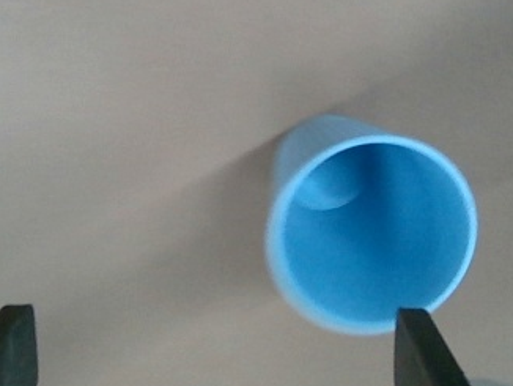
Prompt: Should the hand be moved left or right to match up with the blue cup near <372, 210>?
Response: Hmm, right.

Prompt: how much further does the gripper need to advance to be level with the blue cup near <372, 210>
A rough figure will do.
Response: About 16 centimeters along the axis.

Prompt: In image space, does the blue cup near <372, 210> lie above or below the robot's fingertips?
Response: The blue cup near <372, 210> appears above the robot's fingertips in the image.

